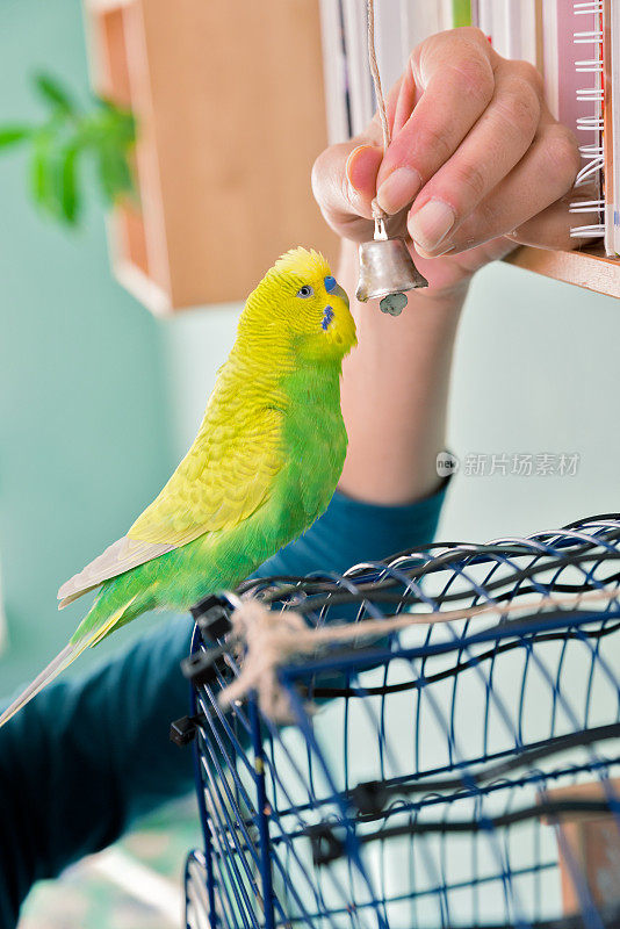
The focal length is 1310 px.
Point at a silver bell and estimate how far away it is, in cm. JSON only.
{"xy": [386, 267], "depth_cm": 45.3}
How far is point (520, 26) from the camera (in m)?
0.574
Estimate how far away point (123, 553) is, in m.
0.480
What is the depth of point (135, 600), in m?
0.480
